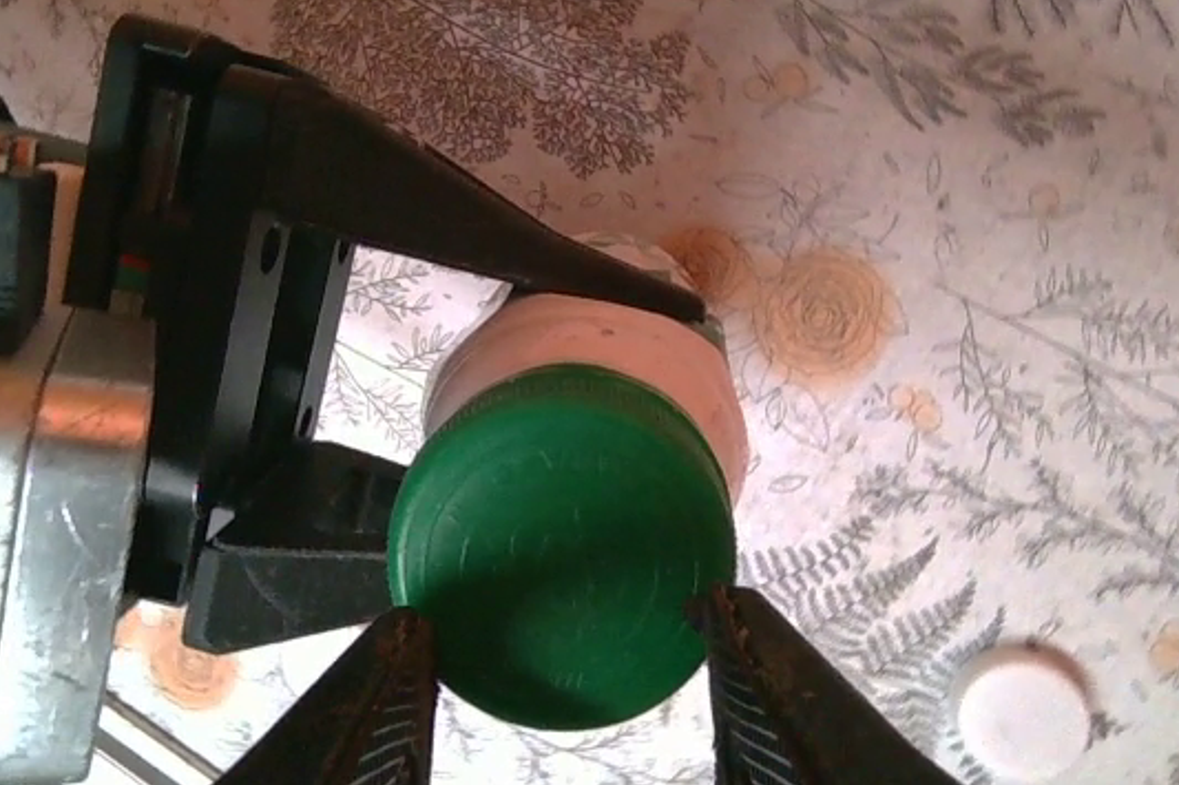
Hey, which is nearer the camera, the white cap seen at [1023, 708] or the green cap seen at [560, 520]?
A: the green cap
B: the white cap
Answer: A
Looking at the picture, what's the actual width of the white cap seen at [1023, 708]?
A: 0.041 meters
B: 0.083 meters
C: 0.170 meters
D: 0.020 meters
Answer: A
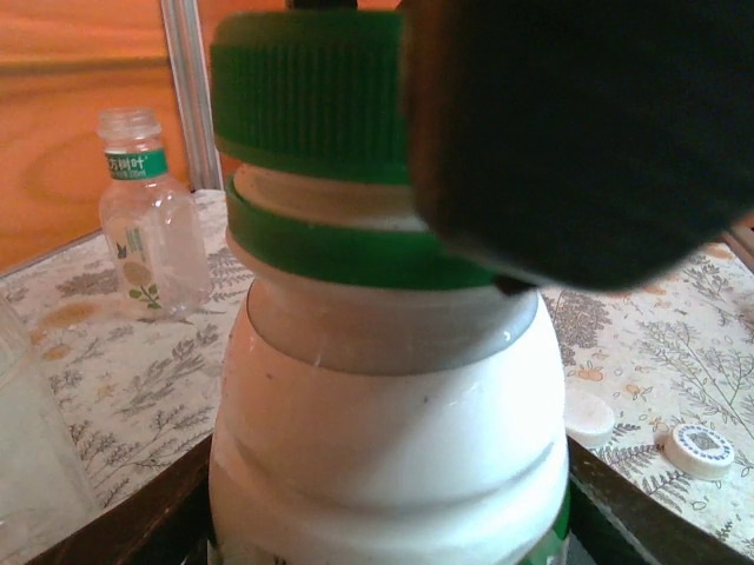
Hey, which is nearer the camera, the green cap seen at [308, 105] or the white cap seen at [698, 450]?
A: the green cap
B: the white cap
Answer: A
